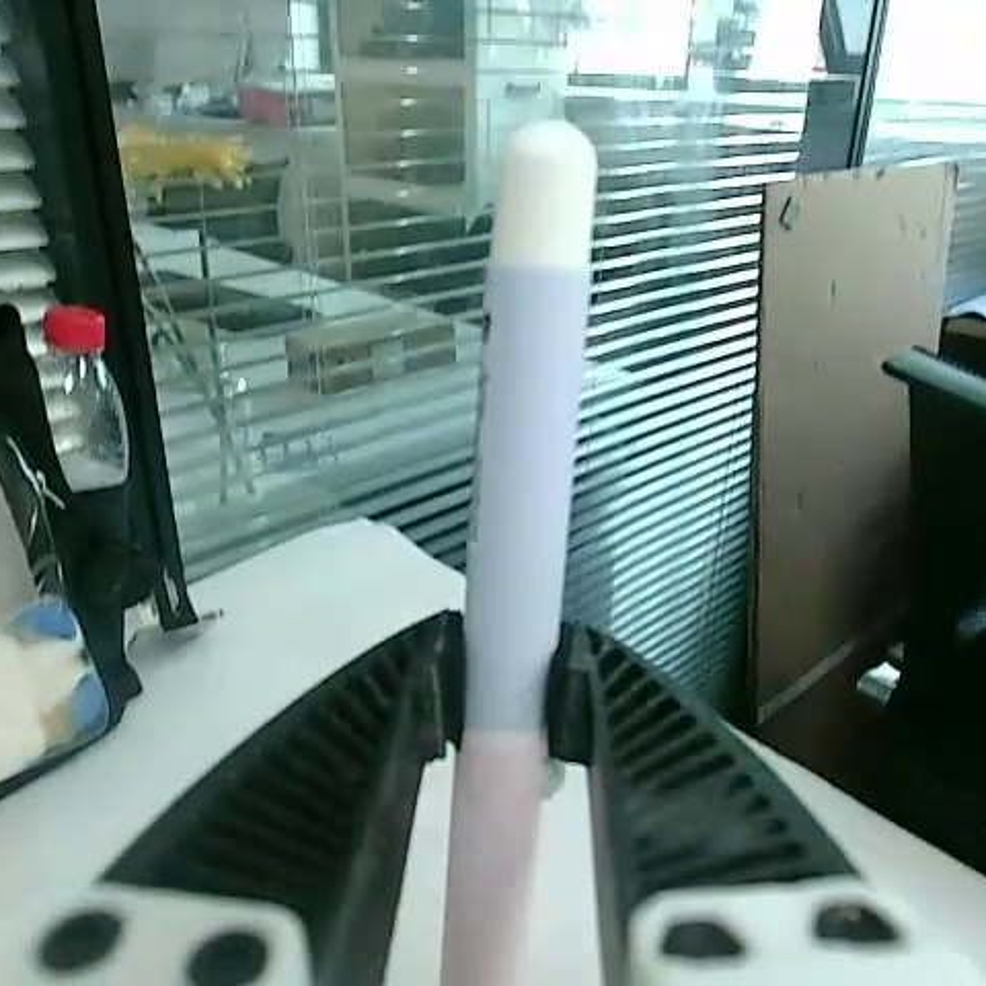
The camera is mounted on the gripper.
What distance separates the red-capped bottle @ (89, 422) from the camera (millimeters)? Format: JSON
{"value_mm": 472}

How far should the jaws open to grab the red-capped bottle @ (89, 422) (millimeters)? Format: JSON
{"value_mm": 32}

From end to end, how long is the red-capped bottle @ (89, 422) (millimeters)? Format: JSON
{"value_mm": 91}

